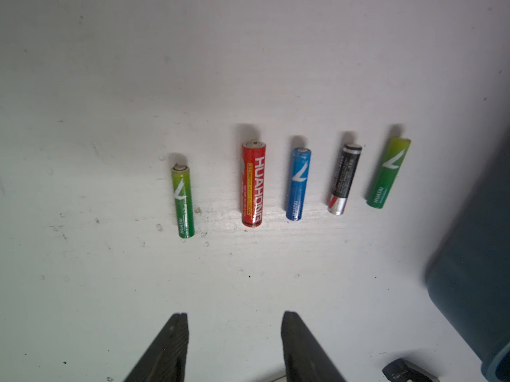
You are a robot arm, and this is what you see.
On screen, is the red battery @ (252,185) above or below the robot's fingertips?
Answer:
The red battery @ (252,185) appears above the robot's fingertips in the photo.
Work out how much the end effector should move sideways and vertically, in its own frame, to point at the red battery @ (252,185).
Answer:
The alignment correction needed for the red battery @ (252,185) in the gripper's frame is 0.8 centimetres to the right and 3.7 centimetres up.
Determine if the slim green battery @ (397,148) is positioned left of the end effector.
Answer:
nope
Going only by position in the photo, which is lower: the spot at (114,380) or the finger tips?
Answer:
In the photo, the spot at (114,380) appears lower than the finger tips.
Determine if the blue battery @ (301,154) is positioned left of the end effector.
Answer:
nope
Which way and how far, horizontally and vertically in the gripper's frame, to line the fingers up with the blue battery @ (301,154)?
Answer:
The gripper should go 3.6 centimetres to the right and 5.1 centimetres up.
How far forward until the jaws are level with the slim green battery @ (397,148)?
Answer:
Roughly 6.7 centimetres ahead of the tips.
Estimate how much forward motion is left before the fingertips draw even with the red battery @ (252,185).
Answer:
Approx. 5.3 centimetres.
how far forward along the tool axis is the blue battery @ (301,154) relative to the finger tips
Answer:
Still 6.0 centimetres.
